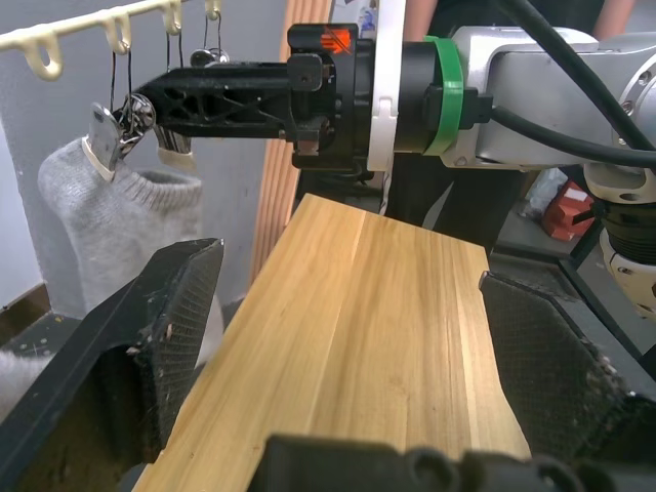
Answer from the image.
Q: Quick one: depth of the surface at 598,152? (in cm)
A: about 15.3 cm
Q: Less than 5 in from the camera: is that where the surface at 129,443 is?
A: yes
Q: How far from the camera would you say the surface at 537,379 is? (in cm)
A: about 7.7 cm
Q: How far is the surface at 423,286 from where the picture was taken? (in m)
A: about 0.474 m
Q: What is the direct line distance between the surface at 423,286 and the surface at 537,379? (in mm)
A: about 404 mm
